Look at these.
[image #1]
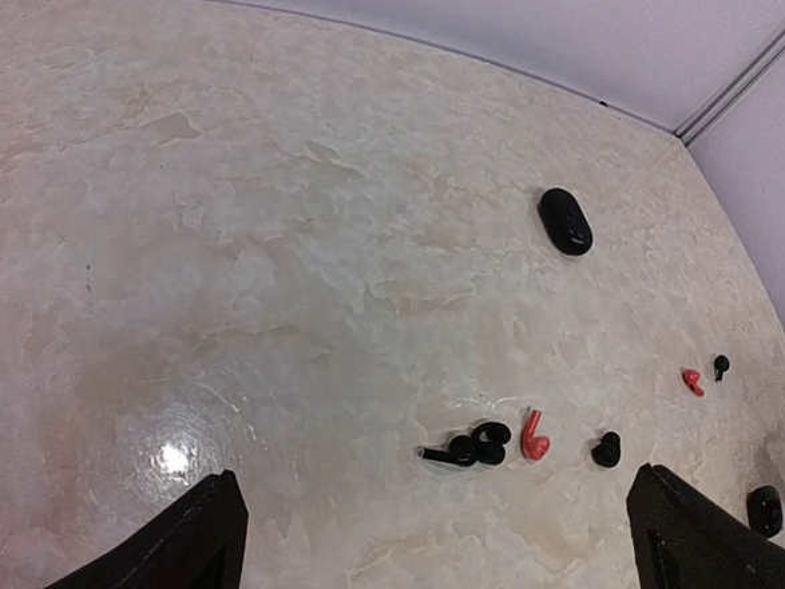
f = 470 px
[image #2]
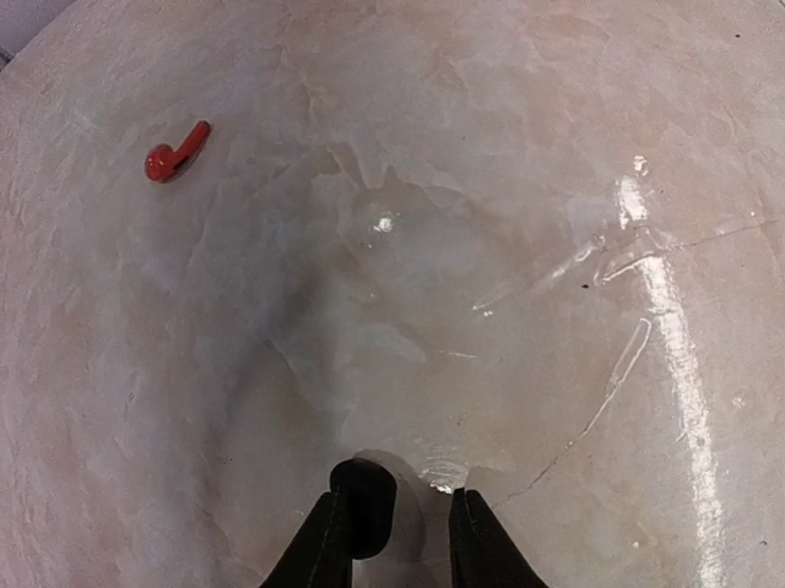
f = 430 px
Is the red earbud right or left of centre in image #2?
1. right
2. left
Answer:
2.
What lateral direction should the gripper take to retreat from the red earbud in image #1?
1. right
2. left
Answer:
2.
